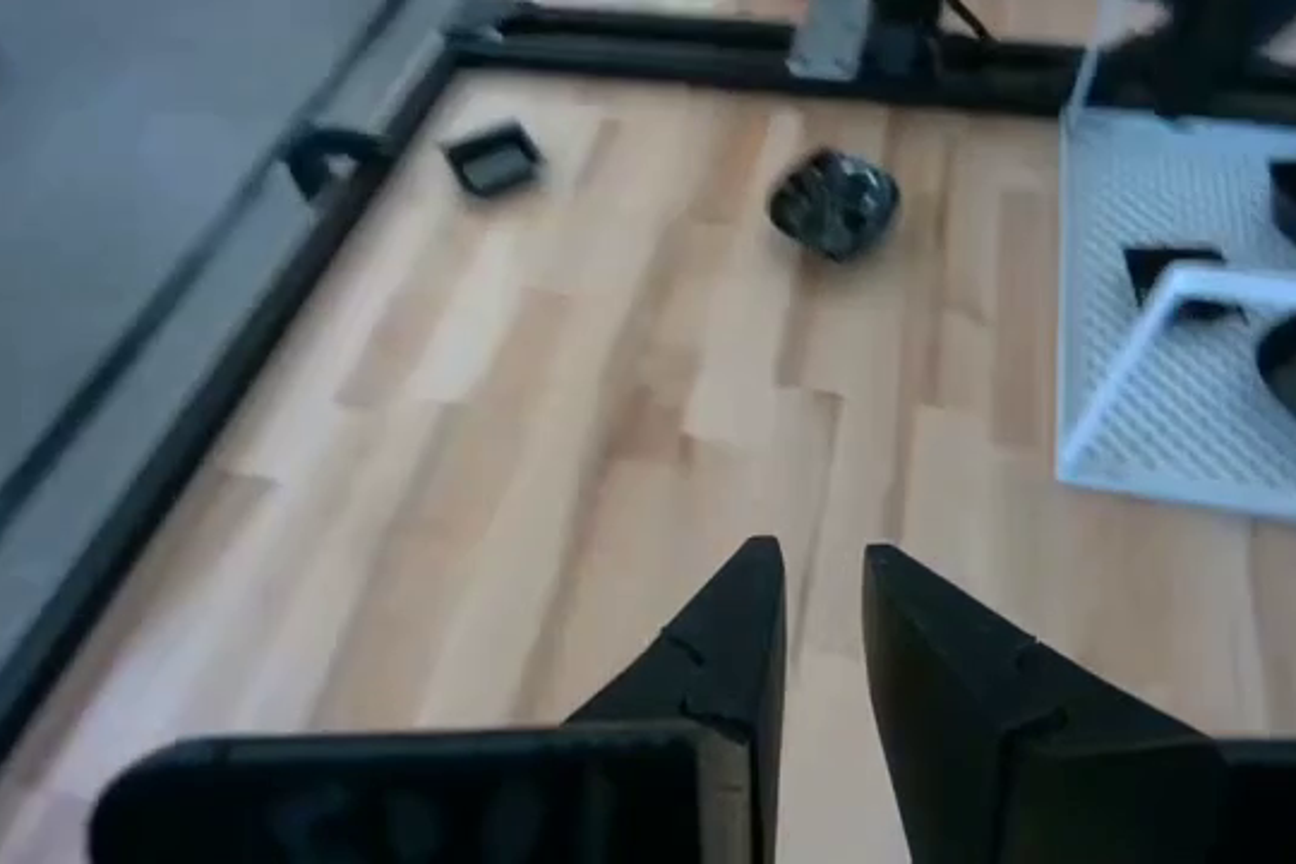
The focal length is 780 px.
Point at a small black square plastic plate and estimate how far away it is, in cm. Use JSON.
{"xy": [493, 157], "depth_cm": 57.3}
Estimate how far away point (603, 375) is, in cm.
47.8
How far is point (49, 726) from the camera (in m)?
0.376
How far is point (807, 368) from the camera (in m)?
0.476
